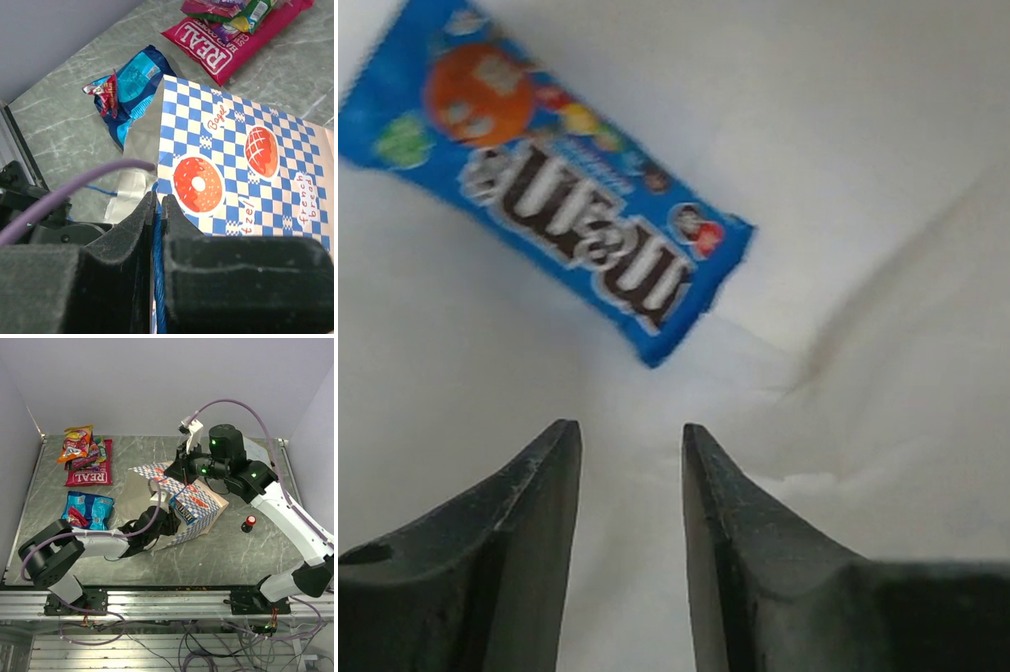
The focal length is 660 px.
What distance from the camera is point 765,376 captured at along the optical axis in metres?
0.25

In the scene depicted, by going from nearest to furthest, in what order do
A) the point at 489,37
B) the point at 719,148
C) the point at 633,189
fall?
the point at 489,37 < the point at 633,189 < the point at 719,148

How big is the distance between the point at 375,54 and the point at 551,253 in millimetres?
74

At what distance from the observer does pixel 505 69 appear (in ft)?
0.62

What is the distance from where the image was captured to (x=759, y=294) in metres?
0.26

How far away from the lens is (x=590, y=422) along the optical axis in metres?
0.22

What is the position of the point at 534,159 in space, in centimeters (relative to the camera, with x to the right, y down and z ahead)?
(-4.2, -5.3, 20.0)

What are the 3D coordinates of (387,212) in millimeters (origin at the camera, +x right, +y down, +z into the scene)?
(-91, -39, 207)

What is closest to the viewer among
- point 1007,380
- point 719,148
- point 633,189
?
point 633,189

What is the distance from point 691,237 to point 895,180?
0.14 metres

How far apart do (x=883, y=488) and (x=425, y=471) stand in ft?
0.59

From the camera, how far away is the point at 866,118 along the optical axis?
315 millimetres

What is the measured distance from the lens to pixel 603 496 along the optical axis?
21.6cm

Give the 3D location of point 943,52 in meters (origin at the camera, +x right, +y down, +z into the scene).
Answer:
(0.142, -0.149, 0.352)

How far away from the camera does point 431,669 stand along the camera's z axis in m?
0.06

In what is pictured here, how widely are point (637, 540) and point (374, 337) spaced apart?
4.18 inches

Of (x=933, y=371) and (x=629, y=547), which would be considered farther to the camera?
(x=933, y=371)

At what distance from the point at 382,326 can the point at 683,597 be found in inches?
5.22

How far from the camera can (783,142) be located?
0.29 metres

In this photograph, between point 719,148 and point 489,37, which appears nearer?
point 489,37

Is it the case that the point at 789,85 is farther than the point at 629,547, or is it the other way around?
the point at 789,85

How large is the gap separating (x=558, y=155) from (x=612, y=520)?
0.387ft

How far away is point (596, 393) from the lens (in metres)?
0.22
